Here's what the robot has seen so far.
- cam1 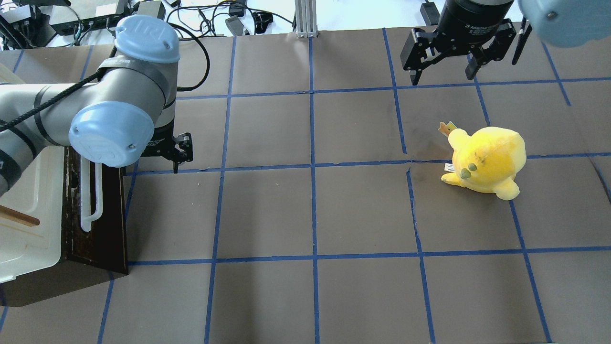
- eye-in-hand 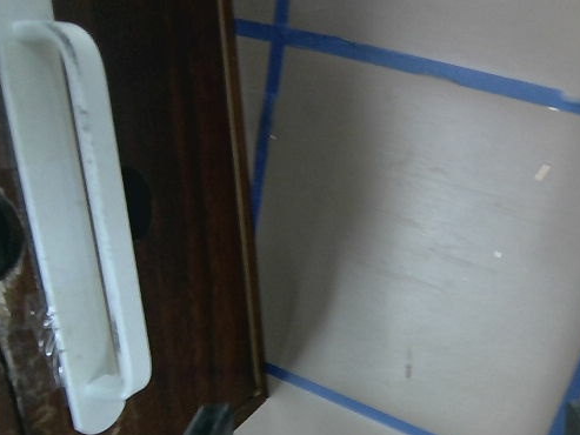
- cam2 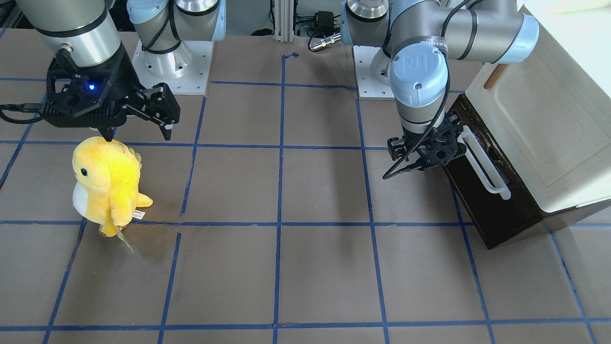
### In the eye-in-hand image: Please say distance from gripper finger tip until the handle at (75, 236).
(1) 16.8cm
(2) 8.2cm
1

